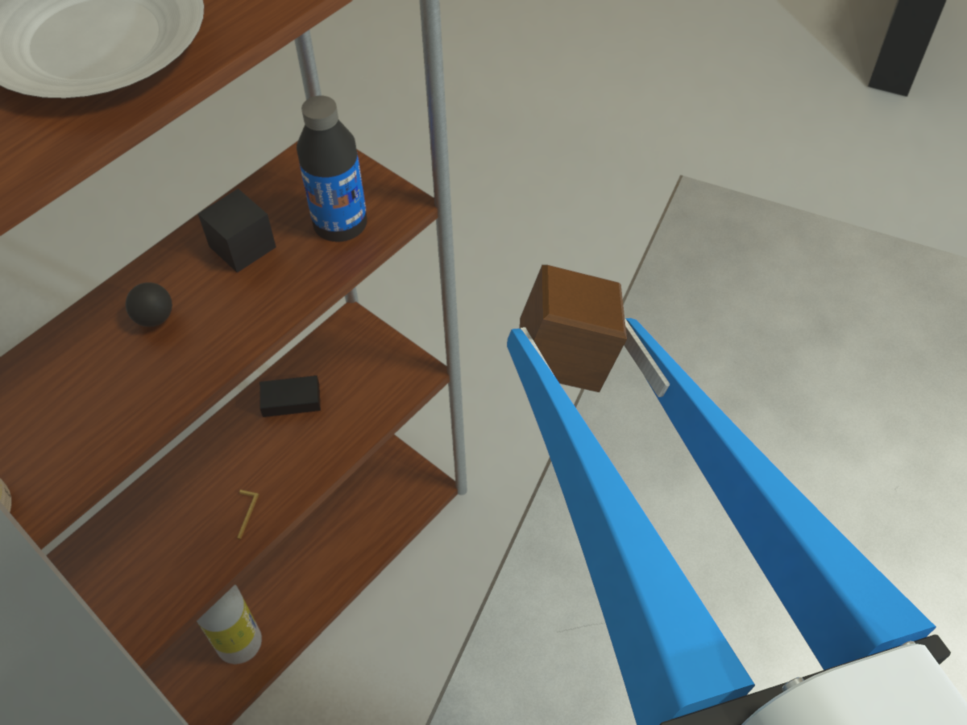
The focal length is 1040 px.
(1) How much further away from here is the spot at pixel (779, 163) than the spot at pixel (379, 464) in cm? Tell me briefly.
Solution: The spot at pixel (779, 163) is 36.6 centimetres farther back.
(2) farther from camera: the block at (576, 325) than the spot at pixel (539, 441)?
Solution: No
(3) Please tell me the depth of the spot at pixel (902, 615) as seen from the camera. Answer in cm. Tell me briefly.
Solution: Somewhere near 25.0 centimetres.
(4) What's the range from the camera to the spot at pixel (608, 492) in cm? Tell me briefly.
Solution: 25.6 centimetres, roughly.
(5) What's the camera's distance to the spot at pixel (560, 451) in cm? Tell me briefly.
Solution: 27.2 centimetres, roughly.
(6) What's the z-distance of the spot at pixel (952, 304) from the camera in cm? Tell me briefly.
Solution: 52.6 centimetres from the camera.
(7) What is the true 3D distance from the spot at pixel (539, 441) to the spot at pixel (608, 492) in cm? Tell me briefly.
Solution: roughly 129.5 centimetres
